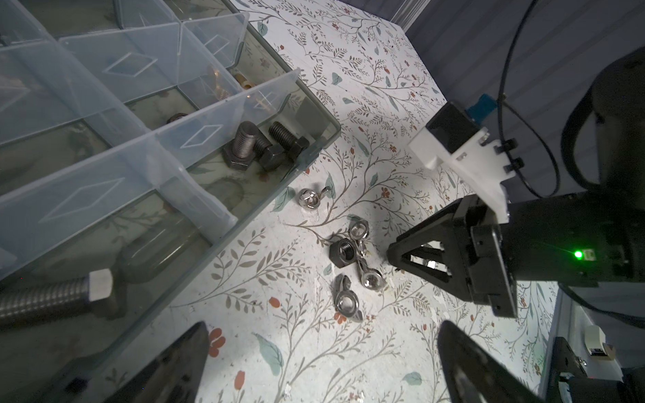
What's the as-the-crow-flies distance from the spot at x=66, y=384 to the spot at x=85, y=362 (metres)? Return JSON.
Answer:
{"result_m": 0.008}
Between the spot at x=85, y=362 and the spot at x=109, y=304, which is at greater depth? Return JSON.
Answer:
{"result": "spot at x=109, y=304"}
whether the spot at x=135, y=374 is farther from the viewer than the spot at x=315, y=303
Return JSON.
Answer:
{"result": false}
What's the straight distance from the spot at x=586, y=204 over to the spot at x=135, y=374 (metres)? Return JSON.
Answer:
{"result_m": 0.279}
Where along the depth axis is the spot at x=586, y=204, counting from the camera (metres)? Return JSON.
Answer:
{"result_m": 0.141}
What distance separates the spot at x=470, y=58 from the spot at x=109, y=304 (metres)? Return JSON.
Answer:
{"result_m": 0.752}
